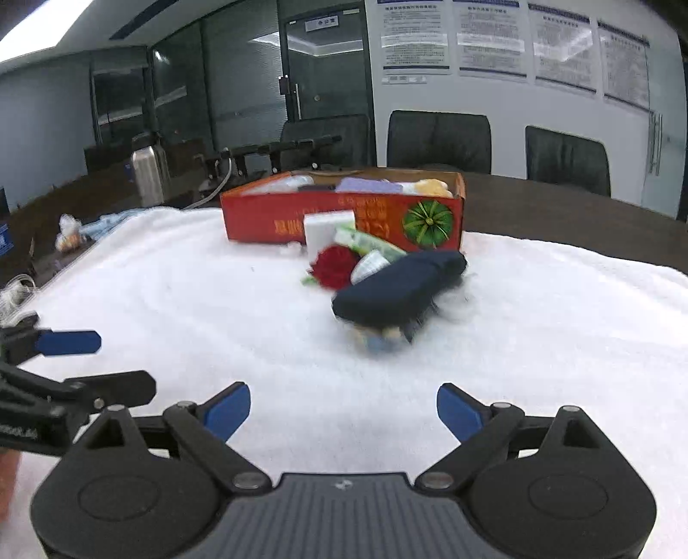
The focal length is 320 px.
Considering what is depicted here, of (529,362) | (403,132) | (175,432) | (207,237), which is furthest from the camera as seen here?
(403,132)

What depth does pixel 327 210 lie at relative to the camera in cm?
36.6

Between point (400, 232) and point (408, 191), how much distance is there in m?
0.155

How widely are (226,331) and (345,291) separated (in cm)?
11.7

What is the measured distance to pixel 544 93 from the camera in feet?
5.926

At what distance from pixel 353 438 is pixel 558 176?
159.1 cm

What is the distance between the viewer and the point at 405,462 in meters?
0.157

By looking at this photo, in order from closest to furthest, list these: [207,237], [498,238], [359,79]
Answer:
[498,238]
[207,237]
[359,79]

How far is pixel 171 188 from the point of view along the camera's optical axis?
0.941 metres

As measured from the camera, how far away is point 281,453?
6.58 inches

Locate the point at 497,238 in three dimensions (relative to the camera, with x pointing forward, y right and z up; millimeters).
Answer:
(393, 208, 98)

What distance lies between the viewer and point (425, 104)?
2.294m

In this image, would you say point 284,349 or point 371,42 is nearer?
point 284,349

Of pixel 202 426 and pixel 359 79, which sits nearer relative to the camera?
pixel 202 426

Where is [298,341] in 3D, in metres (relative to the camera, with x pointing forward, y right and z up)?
(0.249, -0.037, -0.025)

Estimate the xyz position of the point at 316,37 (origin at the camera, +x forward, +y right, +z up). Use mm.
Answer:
(2228, -280, 2627)

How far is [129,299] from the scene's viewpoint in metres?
0.333

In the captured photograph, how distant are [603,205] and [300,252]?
0.799 metres

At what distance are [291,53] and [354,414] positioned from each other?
3.471 metres

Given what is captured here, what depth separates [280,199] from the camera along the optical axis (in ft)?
1.232

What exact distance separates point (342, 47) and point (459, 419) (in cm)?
326.7

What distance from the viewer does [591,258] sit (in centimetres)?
32.5

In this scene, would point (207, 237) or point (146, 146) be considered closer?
point (207, 237)
